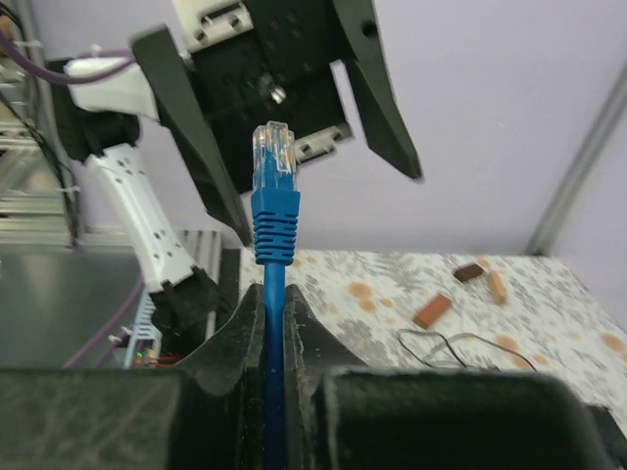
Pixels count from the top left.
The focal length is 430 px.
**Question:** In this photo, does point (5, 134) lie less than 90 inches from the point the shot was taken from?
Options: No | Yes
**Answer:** Yes

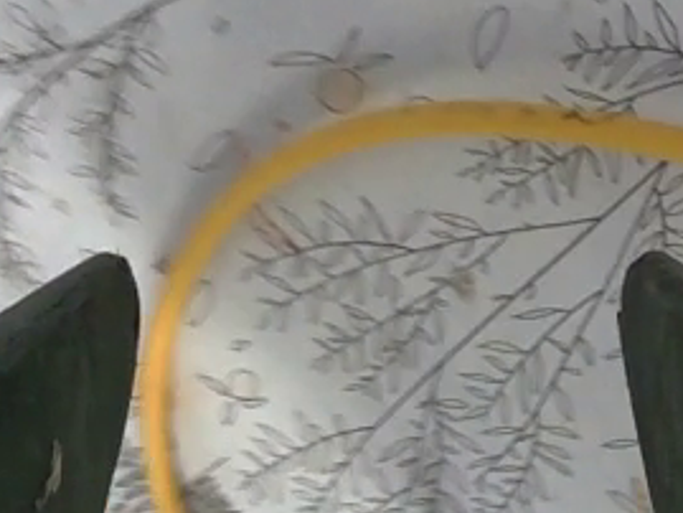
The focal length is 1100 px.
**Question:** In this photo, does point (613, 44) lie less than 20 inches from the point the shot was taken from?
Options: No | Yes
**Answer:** Yes

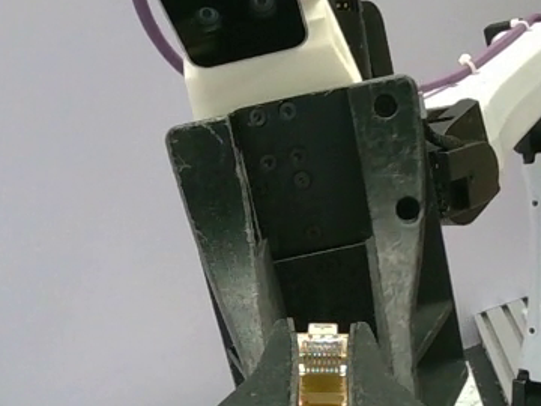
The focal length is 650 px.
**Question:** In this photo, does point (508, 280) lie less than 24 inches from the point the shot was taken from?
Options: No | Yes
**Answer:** No

